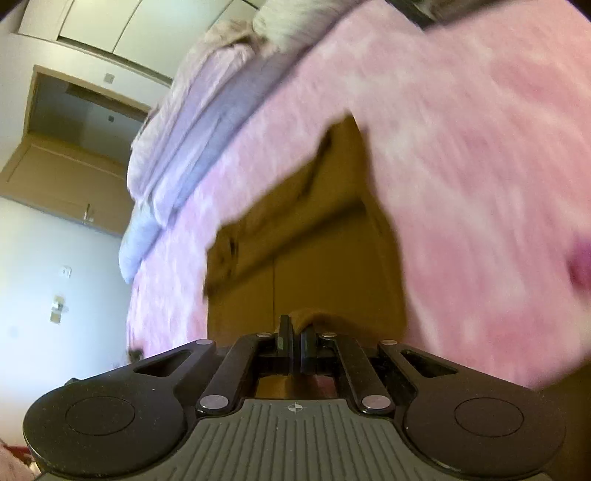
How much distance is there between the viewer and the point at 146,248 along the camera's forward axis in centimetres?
109.6

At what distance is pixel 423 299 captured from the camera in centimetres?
22.6

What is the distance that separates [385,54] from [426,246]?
14.06 inches

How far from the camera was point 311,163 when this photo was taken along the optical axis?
393mm

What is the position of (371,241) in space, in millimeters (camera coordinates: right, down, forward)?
(79, -19, 292)

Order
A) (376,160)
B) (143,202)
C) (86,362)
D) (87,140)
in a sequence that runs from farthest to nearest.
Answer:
(87,140) > (86,362) > (143,202) > (376,160)

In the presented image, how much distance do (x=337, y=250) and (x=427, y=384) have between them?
0.266 m

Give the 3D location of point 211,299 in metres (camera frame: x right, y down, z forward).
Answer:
(-0.175, 0.083, 0.522)

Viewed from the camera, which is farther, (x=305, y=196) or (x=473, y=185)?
(x=305, y=196)

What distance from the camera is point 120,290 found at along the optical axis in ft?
6.032

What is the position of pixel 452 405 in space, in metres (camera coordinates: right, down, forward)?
(0.037, 0.036, 0.052)

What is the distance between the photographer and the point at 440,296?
0.214m

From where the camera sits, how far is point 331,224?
34.0 centimetres

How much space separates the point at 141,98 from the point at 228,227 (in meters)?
1.881

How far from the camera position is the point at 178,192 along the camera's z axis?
2.826 feet

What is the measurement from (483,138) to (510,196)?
0.243ft

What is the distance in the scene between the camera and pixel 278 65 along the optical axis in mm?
583

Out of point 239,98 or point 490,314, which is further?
point 239,98

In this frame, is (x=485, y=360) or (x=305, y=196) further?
(x=305, y=196)

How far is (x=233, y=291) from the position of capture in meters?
0.467

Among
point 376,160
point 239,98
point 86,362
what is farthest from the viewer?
point 86,362

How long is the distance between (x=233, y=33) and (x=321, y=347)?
0.853 m

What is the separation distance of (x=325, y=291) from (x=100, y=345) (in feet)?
6.626
